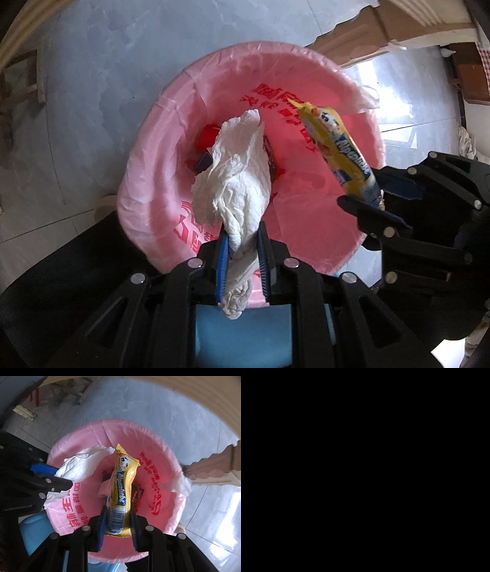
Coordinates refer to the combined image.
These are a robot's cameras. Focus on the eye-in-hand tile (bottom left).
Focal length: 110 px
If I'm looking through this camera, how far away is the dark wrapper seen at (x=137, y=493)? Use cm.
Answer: 35.8
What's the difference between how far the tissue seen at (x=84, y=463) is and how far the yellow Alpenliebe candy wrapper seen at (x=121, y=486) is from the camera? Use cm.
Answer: 3.7
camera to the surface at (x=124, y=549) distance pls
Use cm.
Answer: 16.4
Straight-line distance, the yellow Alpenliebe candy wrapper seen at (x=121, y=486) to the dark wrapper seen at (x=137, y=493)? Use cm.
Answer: 26.2
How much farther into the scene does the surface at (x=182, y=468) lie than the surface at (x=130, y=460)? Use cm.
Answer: 27.7
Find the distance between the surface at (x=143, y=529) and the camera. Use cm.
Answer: 7.4
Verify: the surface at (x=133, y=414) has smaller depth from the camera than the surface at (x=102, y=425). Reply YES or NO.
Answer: NO.
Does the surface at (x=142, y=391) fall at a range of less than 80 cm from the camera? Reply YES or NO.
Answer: YES.
